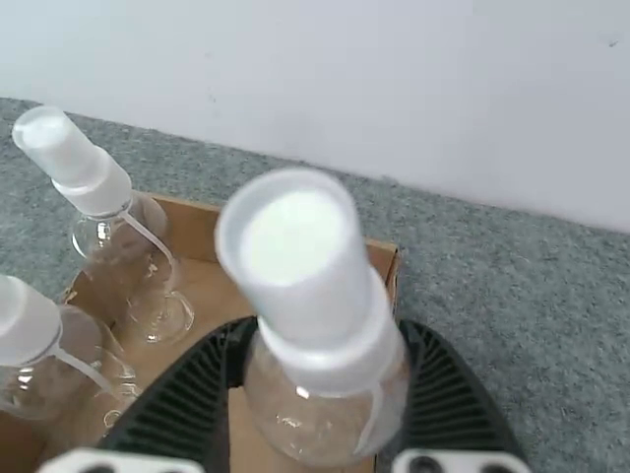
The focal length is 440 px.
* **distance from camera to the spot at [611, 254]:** 31 centimetres
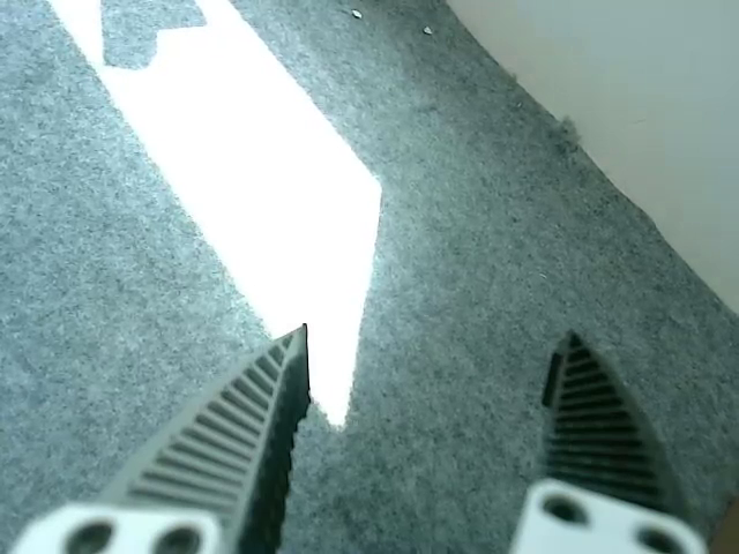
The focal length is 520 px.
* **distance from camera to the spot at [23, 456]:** 22 centimetres
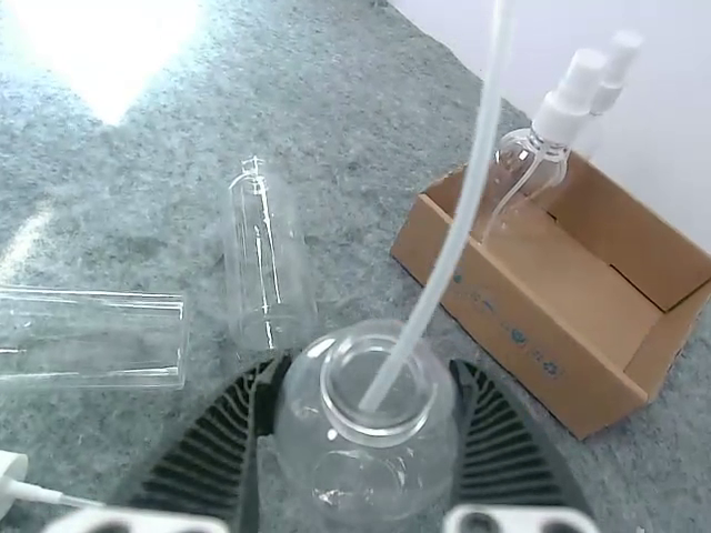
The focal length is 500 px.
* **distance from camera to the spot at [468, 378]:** 11 centimetres
